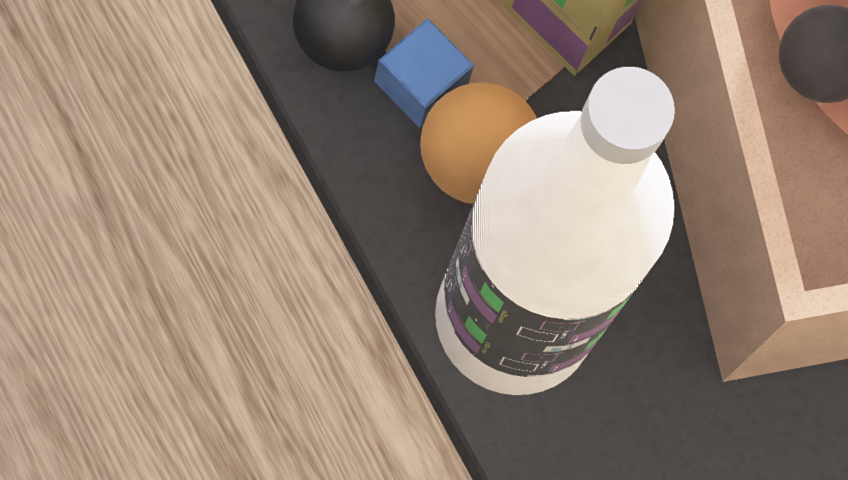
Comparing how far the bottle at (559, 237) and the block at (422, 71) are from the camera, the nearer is the bottle.
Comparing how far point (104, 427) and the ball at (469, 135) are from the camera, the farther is point (104, 427).
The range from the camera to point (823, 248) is 109.1 cm.
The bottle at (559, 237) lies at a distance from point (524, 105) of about 20.0 cm.
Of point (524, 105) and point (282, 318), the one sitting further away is point (282, 318).
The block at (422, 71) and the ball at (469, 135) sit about 4.9 cm from each other.
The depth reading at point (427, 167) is 105.6 cm.
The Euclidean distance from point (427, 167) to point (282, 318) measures 96.3 cm.
